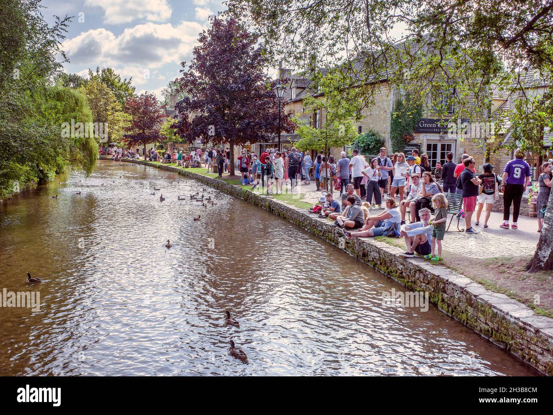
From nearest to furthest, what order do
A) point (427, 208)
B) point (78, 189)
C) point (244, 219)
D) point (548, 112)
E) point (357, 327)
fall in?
1. point (357, 327)
2. point (548, 112)
3. point (427, 208)
4. point (244, 219)
5. point (78, 189)

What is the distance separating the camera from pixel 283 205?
602 inches

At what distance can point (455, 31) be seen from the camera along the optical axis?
766cm

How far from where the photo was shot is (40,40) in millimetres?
16688

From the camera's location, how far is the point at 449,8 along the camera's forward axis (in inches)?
291

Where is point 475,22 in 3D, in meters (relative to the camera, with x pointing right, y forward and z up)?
(3.47, 7.11, 3.22)

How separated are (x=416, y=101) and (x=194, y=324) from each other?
7.50m

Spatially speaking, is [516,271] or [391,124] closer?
[516,271]

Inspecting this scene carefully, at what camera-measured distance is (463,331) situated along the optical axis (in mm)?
6109

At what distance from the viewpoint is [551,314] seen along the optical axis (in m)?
5.22

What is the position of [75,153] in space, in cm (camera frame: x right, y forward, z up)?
(-1184, 2402, 315)

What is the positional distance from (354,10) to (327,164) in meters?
9.94

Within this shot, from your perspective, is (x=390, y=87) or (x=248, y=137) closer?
(x=390, y=87)

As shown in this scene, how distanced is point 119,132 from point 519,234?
5767cm

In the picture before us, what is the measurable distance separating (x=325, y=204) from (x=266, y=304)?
21.1ft

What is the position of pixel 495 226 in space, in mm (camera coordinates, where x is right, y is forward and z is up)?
(5953, 11053, -524)

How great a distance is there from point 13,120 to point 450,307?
46.3ft

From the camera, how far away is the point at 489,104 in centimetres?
799

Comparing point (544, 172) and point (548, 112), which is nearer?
point (548, 112)

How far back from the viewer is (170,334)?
19.6 ft

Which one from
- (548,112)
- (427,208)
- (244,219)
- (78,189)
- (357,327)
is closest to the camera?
(357,327)

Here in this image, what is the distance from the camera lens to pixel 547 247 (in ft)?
22.4
